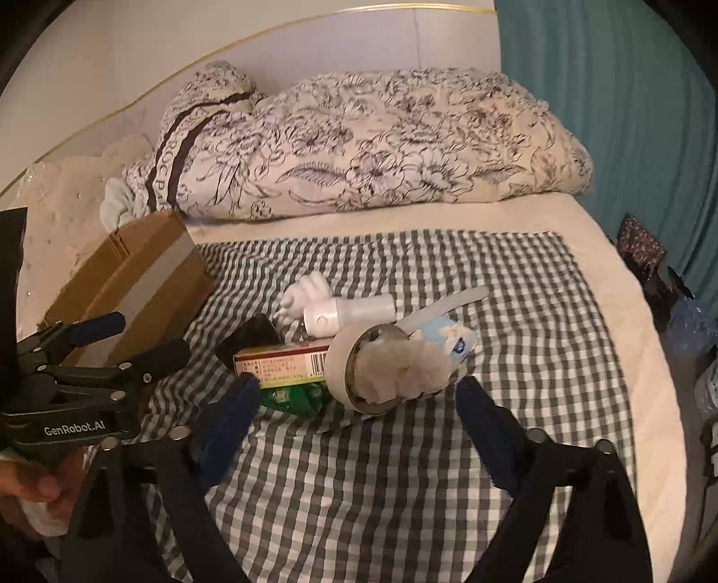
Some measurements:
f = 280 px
How much depth separates the surface at (x=514, y=277) from the surface at (x=279, y=87)? Report lengths in centimetres. Roughly is fine.
=> 60 centimeters
Seen from the camera, which is farther off, the surface at (x=530, y=422) or the surface at (x=590, y=280)?
=> the surface at (x=590, y=280)
I want to know how far the surface at (x=282, y=225) is from the camera. Report lengths in centimetres. Roughly is fine.
=> 52 centimeters
depth from camera for the surface at (x=130, y=206)
Report lengths in centimetres. Roughly is fine.
=> 60 centimeters
What's the depth to the surface at (x=458, y=424)? Report lengths in centimetres. Roughly is fine.
=> 22 centimeters
Give an estimate of the distance between the surface at (x=130, y=206) and the surface at (x=514, y=277). Report lengths in centimetres. Roughly is fine.
=> 98 centimeters
